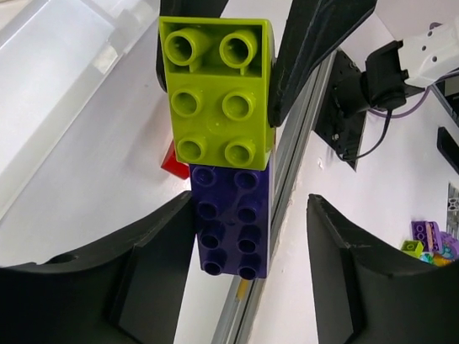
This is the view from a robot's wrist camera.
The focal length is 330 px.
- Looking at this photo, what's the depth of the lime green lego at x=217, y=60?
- The camera sees the lime green lego at x=217, y=60 at a depth of 102 millimetres.
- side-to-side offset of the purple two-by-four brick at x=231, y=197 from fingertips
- For the fingers to line up with the purple two-by-four brick at x=231, y=197, the hand should shift 6 millimetres to the left.
